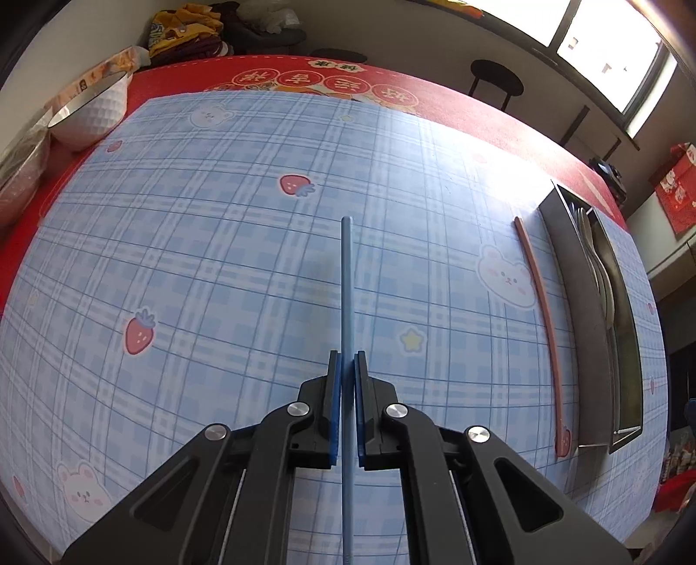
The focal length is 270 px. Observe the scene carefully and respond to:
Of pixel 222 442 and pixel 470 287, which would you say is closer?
pixel 222 442

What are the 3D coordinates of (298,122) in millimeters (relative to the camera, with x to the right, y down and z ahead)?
(-51, -176, 243)

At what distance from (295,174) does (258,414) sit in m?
0.18

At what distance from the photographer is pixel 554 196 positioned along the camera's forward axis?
21.9 centimetres

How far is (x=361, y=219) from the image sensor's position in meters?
0.19

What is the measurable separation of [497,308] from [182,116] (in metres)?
0.40

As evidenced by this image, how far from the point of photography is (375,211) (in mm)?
199

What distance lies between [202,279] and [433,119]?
33.7cm

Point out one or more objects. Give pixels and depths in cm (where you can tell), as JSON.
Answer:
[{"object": "blue chopstick", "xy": [346, 283], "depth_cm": 13.7}, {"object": "pink chopstick", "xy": [547, 313], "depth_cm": 18.0}, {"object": "white bowl", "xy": [93, 115]}, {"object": "steel utensil tray", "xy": [565, 278], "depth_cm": 20.3}]

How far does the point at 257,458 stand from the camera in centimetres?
5.5

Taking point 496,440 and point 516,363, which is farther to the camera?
point 516,363

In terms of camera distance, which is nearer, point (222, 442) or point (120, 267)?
point (222, 442)

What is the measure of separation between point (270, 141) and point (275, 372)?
20.8 centimetres

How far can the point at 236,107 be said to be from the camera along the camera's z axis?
24.9 cm

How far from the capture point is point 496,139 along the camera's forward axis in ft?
1.02

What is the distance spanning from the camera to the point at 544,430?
139 millimetres

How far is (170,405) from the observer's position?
11.8cm

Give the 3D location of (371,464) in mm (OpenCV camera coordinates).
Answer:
(8, 52, 67)
